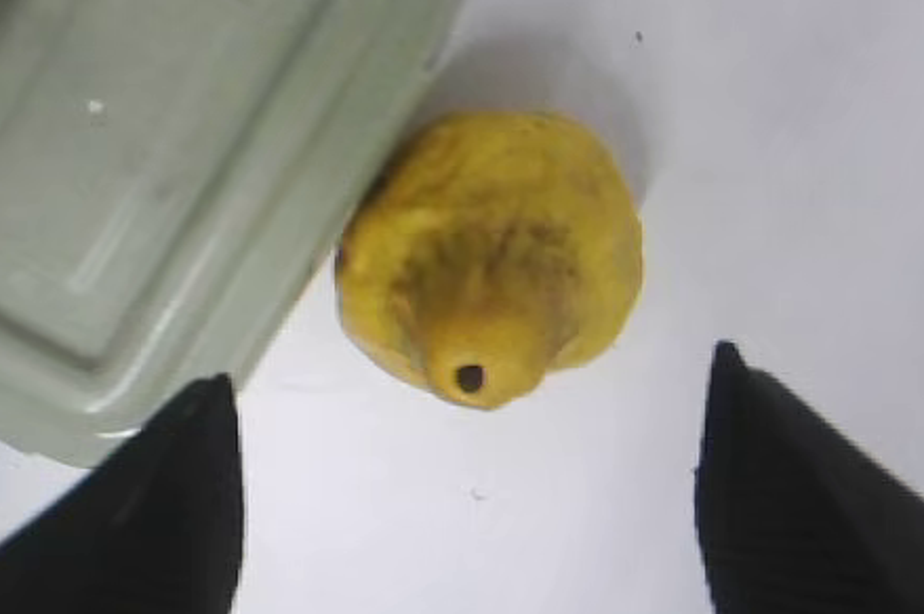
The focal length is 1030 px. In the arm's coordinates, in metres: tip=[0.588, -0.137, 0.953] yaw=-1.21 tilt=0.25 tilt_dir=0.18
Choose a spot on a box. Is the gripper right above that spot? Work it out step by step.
Box: at (99, 118)
Going straight down, the gripper lands at: (446, 284)
Offset right in the picture ≈ -0.070 m
Offset up in the picture ≈ 0.031 m
Picture right, in the arm's axes = (cos(yaw), sin(yaw)) = (cos(-1.21), sin(-1.21)) = (0.353, -0.936)
Picture up, in the arm's axes = (-sin(yaw), cos(yaw)) = (0.936, 0.353)
Move = offset right * picture right + offset up * picture up = -0.070 * (0.353, -0.936) + 0.031 * (0.936, 0.353) = (0.004, 0.076) m
New position = tip + move = (0.588, -0.137) + (0.004, 0.076) = (0.592, -0.061) m
Length of the move = sqrt(0.004^2 + 0.076^2) = 0.076 m
Lined up (within 0.02 m)? 0.076 >= 0.02, so no
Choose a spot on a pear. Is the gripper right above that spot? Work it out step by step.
Pear: at (489, 255)
Going straight down, the gripper lands at: (446, 284)
Offset right in the picture ≈ 0.009 m
Offset up in the picture ≈ 0.004 m
Picture right, in the arm's axes = (cos(yaw), sin(yaw)) = (cos(-1.21), sin(-1.21)) = (0.353, -0.936)
Picture up, in the arm's axes = (-sin(yaw), cos(yaw)) = (0.936, 0.353)
Move = offset right * picture right + offset up * picture up = 0.009 * (0.353, -0.936) + 0.004 * (0.936, 0.353) = (0.007, -0.007) m
New position = tip + move = (0.588, -0.137) + (0.007, -0.007) = (0.595, -0.144) m
Length of the move = sqrt(0.007^2 + (-0.007)^2) = 0.010 m
Lined up (within 0.02 m)? 0.010 < 0.02, so yes
